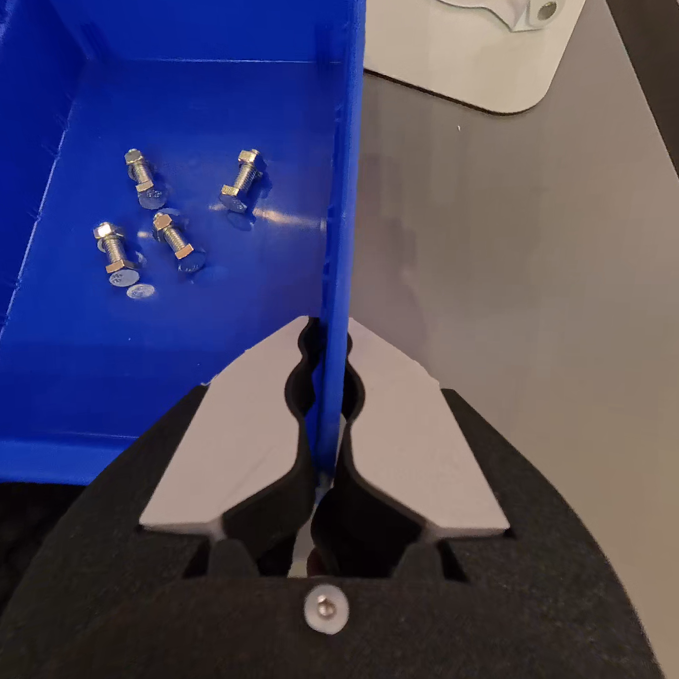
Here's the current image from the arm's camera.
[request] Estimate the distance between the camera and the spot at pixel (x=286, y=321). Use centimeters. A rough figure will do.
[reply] 21
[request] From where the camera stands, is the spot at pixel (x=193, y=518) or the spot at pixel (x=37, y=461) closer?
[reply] spot at pixel (x=193, y=518)
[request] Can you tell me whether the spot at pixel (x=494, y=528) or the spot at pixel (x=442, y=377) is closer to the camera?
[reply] spot at pixel (x=494, y=528)
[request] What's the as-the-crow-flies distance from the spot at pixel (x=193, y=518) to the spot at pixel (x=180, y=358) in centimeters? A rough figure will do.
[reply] 15
